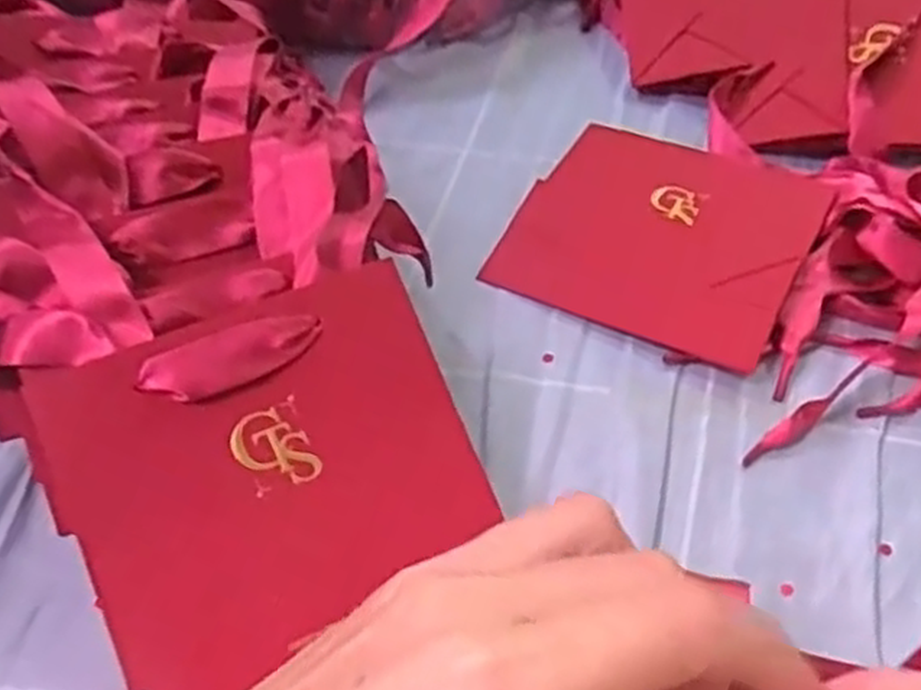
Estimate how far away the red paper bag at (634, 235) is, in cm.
46.5
